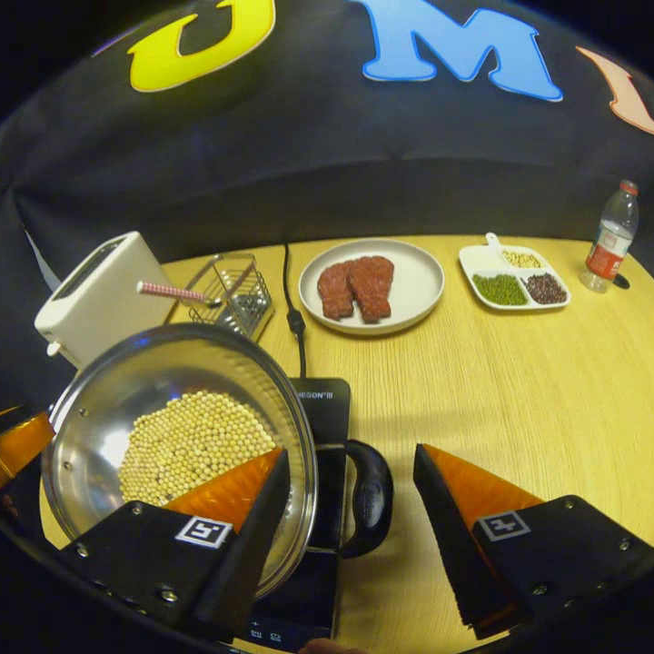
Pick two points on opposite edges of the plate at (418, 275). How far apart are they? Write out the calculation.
Real span ≈ 20.7 cm
Opposite edges: (298, 287), (442, 287)
Span in pixels = 442 − 298 = 144 px
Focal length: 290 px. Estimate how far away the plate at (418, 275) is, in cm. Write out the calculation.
Depth = focal length × real span / span in pixels = 290 × 20.7 / 144 = 41.7 cm
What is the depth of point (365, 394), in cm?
30.8
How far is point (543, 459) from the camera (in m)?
0.21
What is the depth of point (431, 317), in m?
0.37
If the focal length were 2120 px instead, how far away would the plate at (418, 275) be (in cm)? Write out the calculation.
Depth = focal length × real span / span in pixels = 2120 × 20.7 / 144 = 304.8 cm
